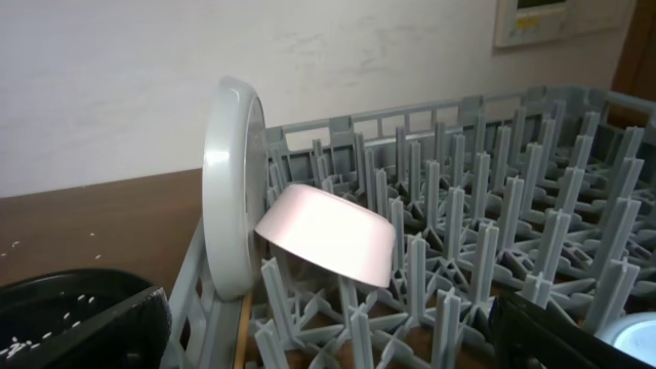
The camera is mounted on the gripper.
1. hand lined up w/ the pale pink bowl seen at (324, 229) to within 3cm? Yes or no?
no
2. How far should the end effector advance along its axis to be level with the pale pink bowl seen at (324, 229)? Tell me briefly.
The pale pink bowl seen at (324, 229): 12.9cm.
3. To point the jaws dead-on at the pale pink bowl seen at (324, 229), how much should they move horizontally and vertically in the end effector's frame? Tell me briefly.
It's 0.1cm left and 5.6cm down.
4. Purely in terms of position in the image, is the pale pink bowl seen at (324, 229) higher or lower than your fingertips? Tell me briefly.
In the image, the pale pink bowl seen at (324, 229) appears higher than the fingertips.
